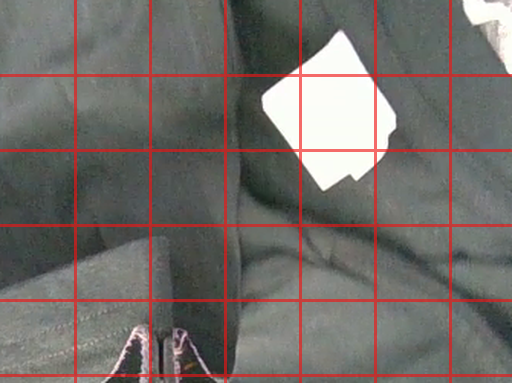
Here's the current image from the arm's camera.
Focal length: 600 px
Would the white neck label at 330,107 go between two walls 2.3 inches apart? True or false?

true

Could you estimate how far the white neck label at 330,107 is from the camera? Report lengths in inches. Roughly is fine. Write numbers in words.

six inches

